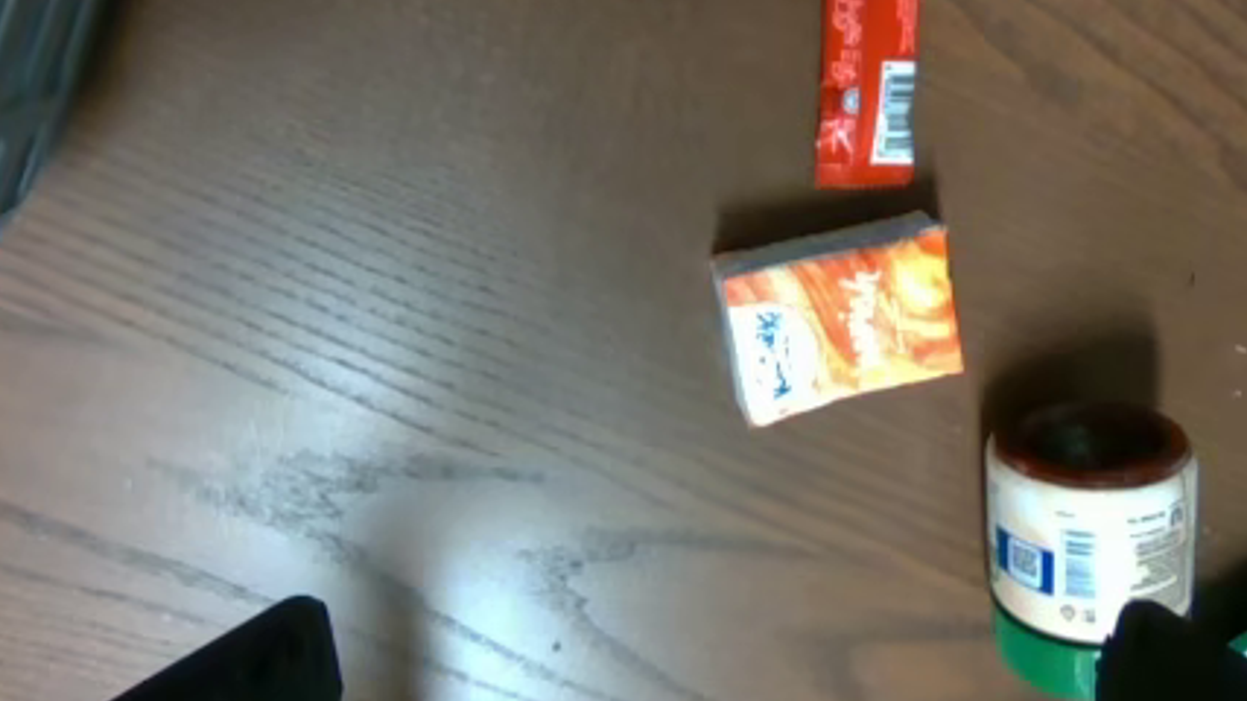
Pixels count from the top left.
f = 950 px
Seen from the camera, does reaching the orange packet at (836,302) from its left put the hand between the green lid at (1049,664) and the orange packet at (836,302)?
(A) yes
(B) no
(B) no
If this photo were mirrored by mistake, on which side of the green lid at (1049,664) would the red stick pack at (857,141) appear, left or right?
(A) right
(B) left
(A) right
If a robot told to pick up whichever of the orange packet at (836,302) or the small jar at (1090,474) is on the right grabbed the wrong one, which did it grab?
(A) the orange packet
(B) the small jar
(A) the orange packet
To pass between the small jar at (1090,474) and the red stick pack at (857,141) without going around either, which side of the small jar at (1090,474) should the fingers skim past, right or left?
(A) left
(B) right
(A) left
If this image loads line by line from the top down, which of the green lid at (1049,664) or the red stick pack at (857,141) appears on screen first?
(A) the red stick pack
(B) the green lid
(A) the red stick pack
